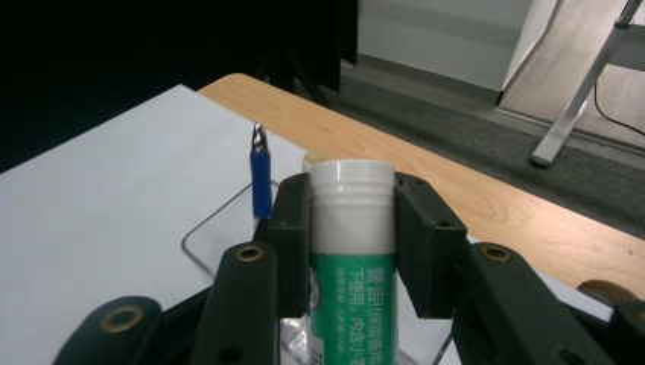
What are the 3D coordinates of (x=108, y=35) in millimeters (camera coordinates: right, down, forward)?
(-559, -389, 862)

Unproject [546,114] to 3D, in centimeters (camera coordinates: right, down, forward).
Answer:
(101.9, -30.9, 147.9)

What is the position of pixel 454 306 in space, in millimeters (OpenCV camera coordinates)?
(31, 29, 76)

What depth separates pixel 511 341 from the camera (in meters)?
0.05

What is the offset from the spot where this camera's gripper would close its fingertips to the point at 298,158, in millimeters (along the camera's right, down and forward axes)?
(-33, -35, 249)

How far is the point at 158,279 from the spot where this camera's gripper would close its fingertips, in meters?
0.22

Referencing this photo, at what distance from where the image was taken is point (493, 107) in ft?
5.05

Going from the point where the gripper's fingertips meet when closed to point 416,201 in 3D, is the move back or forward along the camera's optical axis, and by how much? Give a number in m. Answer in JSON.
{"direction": "back", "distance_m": 0.027}

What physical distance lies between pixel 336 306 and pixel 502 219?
0.915ft

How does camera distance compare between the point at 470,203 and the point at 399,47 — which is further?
the point at 399,47

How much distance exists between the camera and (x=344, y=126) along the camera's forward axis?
428 mm

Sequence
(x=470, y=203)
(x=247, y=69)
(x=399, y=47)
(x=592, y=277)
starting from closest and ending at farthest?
1. (x=592, y=277)
2. (x=470, y=203)
3. (x=247, y=69)
4. (x=399, y=47)

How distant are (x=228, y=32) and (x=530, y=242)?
122.5 centimetres

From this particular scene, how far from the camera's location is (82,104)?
0.87m

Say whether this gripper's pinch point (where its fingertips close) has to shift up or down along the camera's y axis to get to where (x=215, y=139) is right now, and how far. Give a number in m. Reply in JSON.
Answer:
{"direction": "up", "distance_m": 0.061}

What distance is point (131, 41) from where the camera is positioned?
0.92 metres

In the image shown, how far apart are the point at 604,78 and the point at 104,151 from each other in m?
2.18

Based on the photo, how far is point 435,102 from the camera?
1590 millimetres

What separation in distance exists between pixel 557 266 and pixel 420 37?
1.57 m

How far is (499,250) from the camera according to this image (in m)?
0.07

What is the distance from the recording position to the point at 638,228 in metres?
1.05

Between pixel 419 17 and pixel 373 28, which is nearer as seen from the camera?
pixel 419 17

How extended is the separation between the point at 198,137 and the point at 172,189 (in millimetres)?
85

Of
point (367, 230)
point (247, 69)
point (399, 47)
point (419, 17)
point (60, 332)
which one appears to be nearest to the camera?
point (367, 230)

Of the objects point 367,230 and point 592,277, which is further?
point 592,277

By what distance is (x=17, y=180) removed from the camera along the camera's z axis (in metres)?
0.36

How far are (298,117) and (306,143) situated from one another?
59 mm
